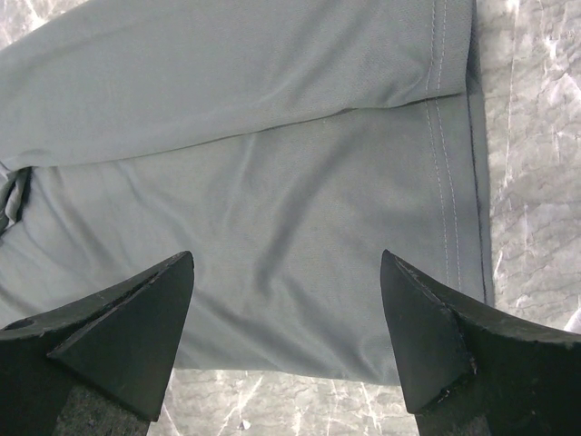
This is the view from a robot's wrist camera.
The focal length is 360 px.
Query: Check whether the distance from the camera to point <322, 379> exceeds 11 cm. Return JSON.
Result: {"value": true}
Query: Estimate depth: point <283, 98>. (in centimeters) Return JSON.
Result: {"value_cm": 23.2}
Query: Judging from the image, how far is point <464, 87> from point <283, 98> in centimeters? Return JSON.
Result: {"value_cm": 10.7}
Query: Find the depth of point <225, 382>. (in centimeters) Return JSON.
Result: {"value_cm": 30.1}
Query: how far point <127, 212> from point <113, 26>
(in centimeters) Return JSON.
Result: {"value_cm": 14.8}
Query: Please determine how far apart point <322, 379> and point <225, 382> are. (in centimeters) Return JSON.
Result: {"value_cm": 9.1}
